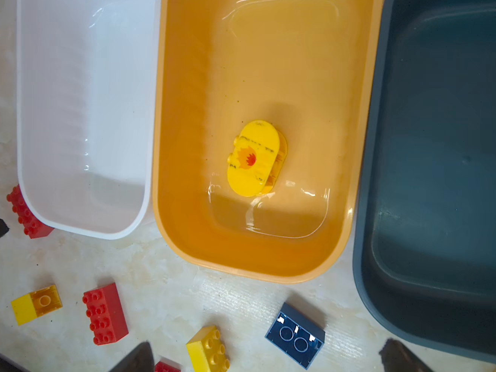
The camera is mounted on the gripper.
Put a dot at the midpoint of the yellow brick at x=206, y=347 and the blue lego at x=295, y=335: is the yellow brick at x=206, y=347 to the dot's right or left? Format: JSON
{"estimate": "left"}
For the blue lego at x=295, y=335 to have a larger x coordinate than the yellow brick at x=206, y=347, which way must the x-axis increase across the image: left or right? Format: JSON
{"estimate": "right"}
